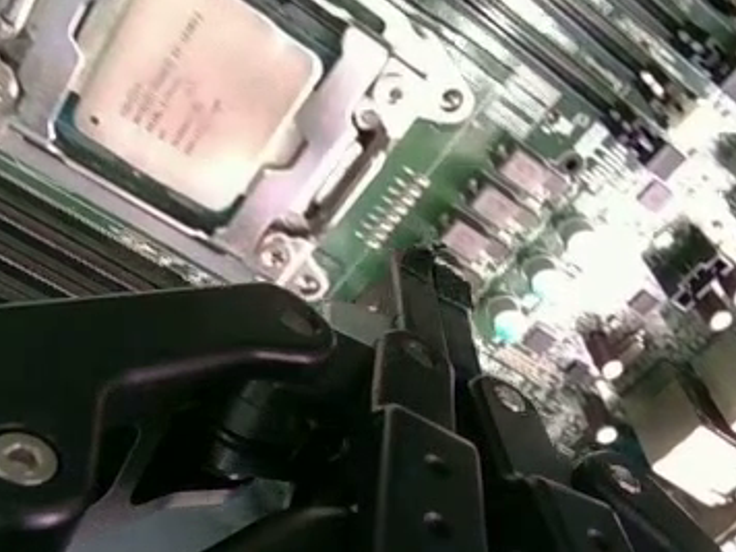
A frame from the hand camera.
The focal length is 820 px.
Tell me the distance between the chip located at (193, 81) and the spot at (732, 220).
Close to 12.9 cm.
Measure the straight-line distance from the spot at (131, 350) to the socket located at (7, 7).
I'd say 10.4 cm.
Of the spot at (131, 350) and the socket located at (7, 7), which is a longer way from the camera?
the socket located at (7, 7)
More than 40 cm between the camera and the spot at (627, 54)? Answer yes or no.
no
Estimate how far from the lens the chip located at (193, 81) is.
Depth: 17.1 cm.
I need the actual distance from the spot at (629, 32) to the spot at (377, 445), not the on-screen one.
Roughly 11.8 cm in a straight line.
